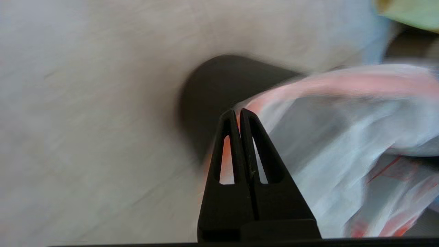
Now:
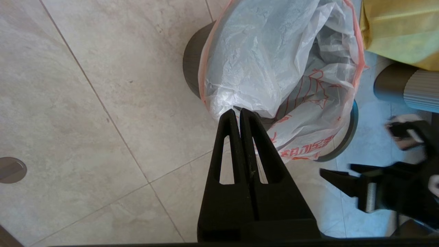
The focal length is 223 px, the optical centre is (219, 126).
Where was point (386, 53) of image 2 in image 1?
[405, 15]
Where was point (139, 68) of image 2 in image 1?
[60, 49]
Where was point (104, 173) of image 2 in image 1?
[28, 221]
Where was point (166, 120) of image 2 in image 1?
[122, 130]
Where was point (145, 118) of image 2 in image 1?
[85, 131]
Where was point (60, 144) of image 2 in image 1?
out of view
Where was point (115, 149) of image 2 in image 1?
[42, 184]
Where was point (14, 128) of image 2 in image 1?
out of view
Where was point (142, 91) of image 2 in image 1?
[74, 88]
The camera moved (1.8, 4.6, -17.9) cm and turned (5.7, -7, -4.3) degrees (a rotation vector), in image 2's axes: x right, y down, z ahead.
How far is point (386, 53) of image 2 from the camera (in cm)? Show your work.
In image 1: (405, 15)
Lens distortion: small
Corrected for the turn = (405, 15) rotated by (-5.7, 7, 4.3) degrees = (455, 46)
Disparity in x = 455 - 386 = 69 px
Pixels from centre = 455 - 219 = 236 px
Depth = (focal length · move right - pixels from centre · move ahead) / disparity = (223 · 1.8 - 236 · (-17.9)) / 69 = (401.4 - (-4224.4)) / 69 = 4625.8 / 69 = 67.0 cm
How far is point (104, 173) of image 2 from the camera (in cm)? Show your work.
In image 1: (28, 221)
Lens distortion: small
Corrected for the turn = (28, 221) rotated by (-5.7, 7, 4.3) degrees = (57, 225)
Disparity in y = 225 - 173 = 52 px
Pixels from centre = 225 - 126 = 99 px
Depth = (focal length · move down - pixels from centre · move ahead) / disparity = (223 · 4.6 - 99 · (-17.9)) / 52 = (1025.8 - (-1772.1)) / 52 = 2797.9 / 52 = 53.8 cm
